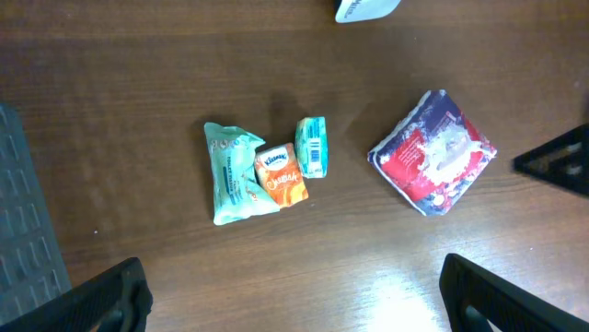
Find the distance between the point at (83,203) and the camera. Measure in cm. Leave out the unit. 35.7
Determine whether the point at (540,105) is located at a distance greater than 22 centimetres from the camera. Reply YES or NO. YES.
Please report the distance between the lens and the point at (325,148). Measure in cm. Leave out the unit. 36.9
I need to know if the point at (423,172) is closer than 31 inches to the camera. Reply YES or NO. YES.
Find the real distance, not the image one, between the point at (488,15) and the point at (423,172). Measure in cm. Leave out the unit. 29.6
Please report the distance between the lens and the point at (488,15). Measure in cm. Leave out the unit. 46.9
